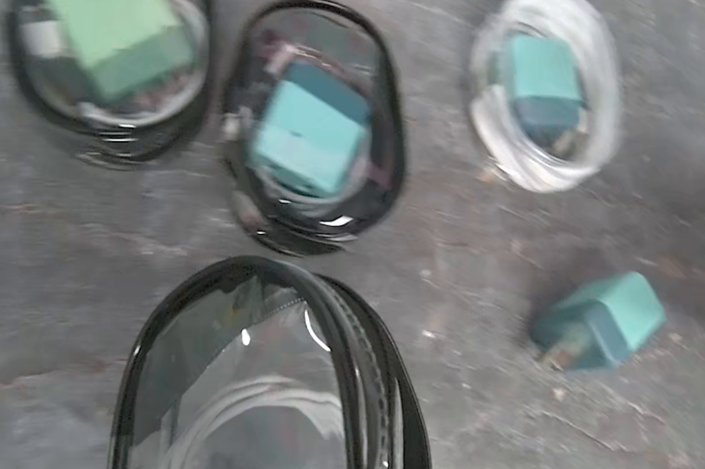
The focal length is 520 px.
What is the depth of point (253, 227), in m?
0.23
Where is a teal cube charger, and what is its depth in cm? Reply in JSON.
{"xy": [589, 332], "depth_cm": 23.6}
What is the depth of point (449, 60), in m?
0.30
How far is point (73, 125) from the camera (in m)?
0.19
